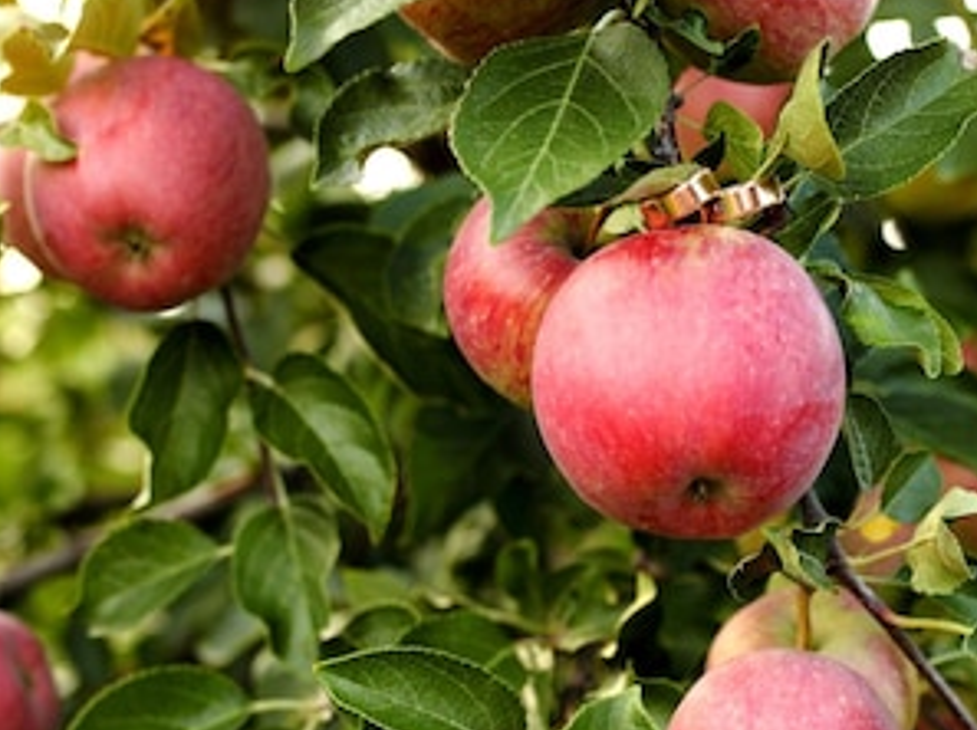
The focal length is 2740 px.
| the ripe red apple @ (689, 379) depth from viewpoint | 649 mm |
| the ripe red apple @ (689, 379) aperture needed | 76 mm |
